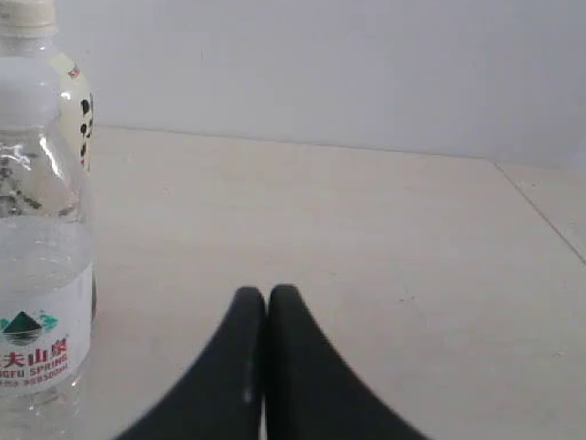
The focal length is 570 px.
The way the tea bottle seen at <75, 106> must go, vertically in the frame, to land at the ribbed bottle seen at <22, 280> is down.
Best lateral move for the gripper to clear the ribbed bottle seen at <22, 280>: right.
Horizontal side of the fingertips where the tea bottle seen at <75, 106> appears: left
